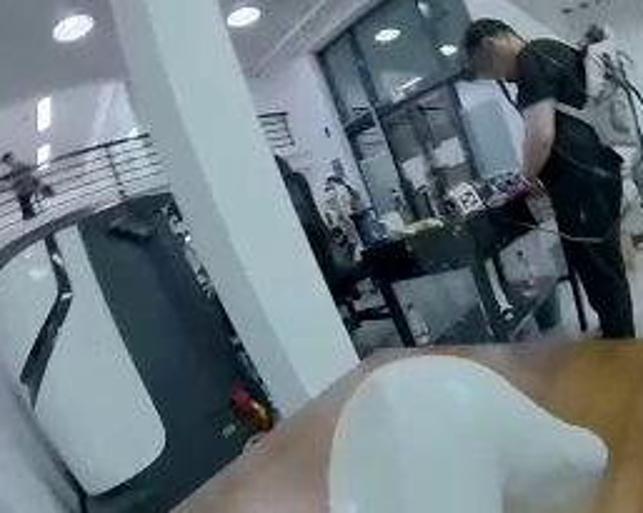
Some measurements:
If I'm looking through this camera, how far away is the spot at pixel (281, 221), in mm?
1064 mm

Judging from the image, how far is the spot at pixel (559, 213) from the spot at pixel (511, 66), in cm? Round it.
57 cm

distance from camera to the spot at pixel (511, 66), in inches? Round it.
49 in

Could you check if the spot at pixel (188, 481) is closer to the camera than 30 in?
no

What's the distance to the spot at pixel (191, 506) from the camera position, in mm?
392 mm

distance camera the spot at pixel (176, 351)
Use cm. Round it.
124 cm

